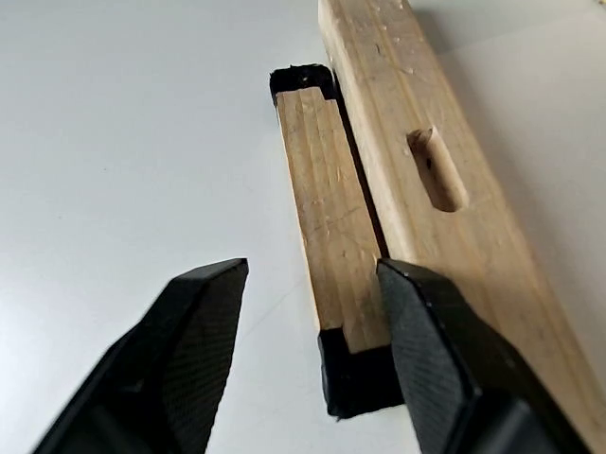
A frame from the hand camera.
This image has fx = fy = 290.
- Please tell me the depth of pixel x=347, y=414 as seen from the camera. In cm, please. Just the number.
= 9.0
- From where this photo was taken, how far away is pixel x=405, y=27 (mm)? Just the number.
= 140
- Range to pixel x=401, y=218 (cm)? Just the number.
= 10.4
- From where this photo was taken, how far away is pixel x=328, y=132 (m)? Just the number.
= 0.132
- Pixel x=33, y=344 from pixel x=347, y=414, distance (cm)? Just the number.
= 14.5
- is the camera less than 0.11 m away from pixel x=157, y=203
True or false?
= false
